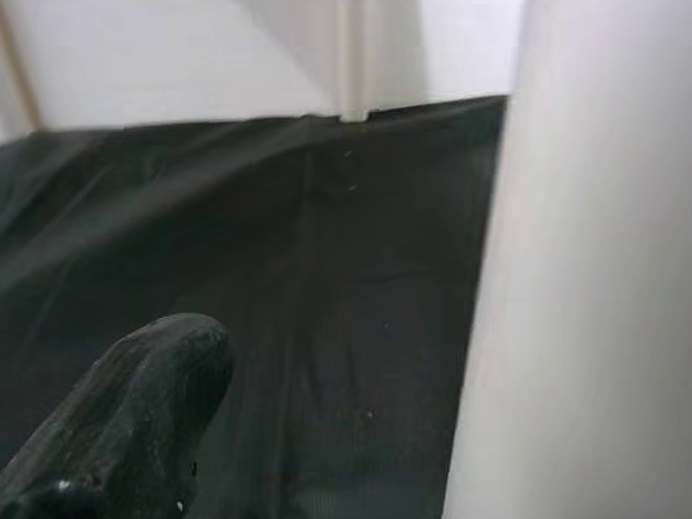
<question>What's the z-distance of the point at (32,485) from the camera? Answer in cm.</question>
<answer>5.7 cm</answer>
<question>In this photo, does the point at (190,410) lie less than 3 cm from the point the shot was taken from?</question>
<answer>no</answer>
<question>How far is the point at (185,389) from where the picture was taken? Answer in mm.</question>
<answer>79 mm</answer>
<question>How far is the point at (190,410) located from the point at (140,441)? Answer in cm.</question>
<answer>1.4 cm</answer>
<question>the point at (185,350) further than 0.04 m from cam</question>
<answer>yes</answer>
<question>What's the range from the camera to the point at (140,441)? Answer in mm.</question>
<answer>66 mm</answer>
